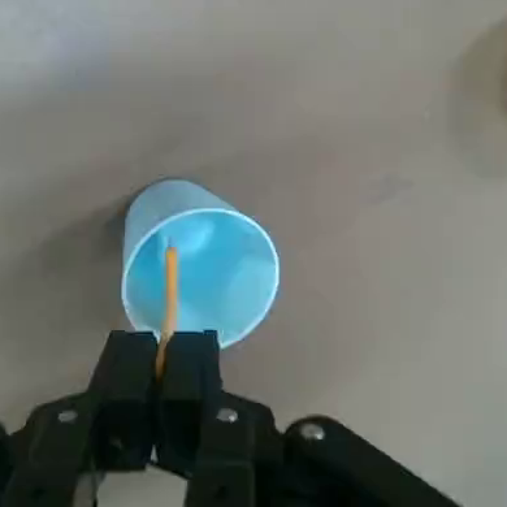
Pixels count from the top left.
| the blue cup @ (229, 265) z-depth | 11 in |
